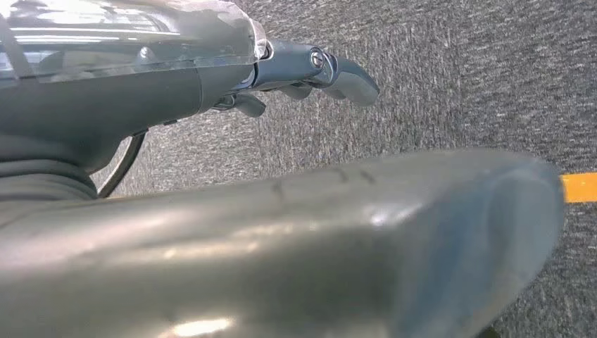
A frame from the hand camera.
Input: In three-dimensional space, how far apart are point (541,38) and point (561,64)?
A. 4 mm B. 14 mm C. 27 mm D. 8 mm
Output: C
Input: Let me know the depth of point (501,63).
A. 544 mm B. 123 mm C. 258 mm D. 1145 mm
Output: C
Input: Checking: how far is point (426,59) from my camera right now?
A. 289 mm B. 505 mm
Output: A
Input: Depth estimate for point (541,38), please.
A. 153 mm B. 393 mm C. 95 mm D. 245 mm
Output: D
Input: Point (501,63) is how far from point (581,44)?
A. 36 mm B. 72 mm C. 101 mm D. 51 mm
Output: D
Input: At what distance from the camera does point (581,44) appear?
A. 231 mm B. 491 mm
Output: A
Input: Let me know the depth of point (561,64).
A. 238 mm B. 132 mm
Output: A
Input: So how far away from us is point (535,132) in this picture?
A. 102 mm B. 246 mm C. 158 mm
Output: B
